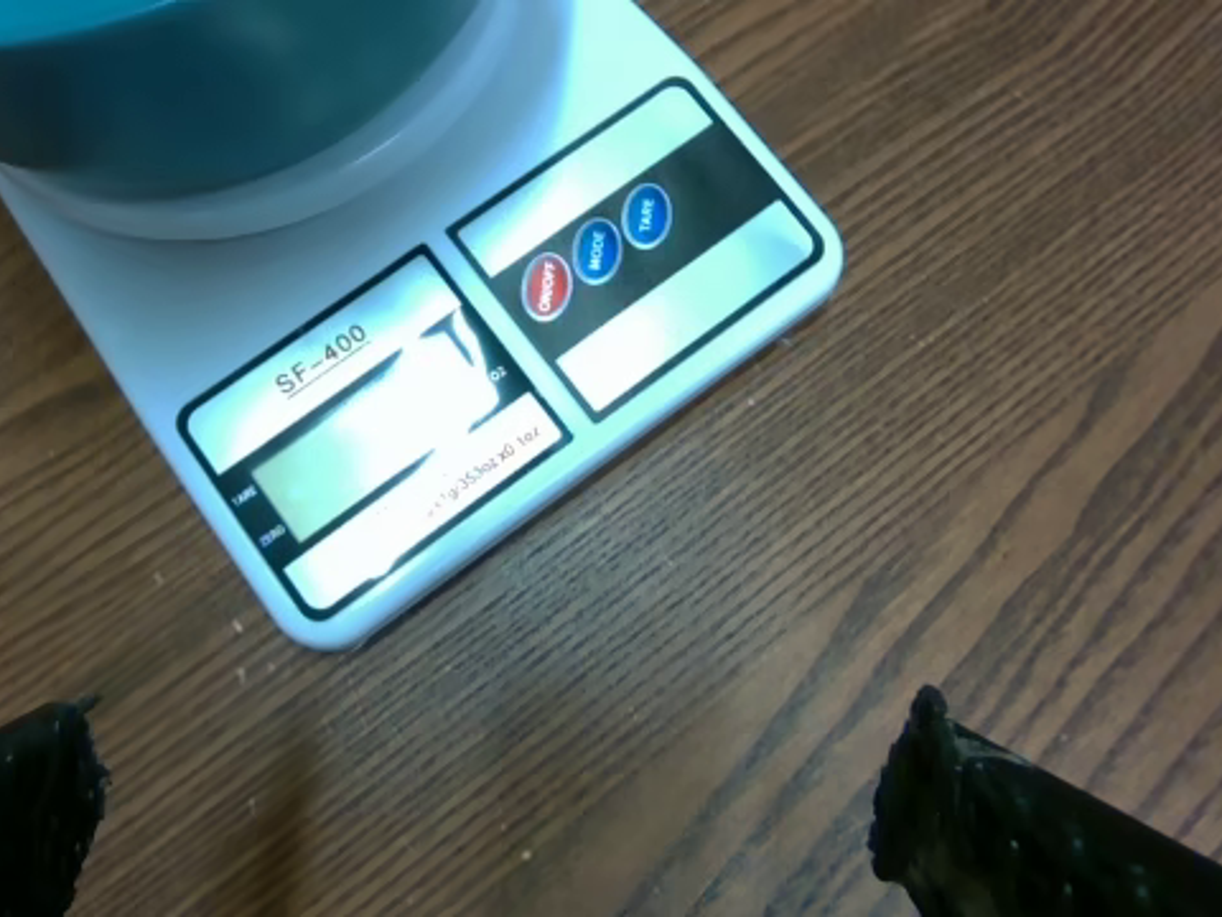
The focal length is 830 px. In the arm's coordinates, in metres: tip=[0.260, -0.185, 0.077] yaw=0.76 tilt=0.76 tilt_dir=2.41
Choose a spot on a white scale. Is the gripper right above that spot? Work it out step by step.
White scale: pixel (515, 268)
Where the gripper would land: (529, 738)
Offset right in the picture ≈ -0.001 m
Offset up in the picture ≈ 0.100 m
Picture right, in the arm's axes = (cos(yaw), sin(yaw)) = (cos(0.76), sin(0.76)) = (0.725, 0.689)
Picture up, in the arm's axes = (-sin(yaw), cos(yaw)) = (-0.689, 0.725)
Move = offset right · picture right + offset up · picture up = -0.001 · (0.725, 0.689) + 0.100 · (-0.689, 0.725) = (-0.070, 0.072) m
New position = tip + move = (0.260, -0.185) + (-0.070, 0.072) = (0.190, -0.113) m
Distance to move = √((-0.070)² + 0.072²) = 0.100 m
Lined up (within 0.02 m)? 0.100 ≥ 0.02, so no
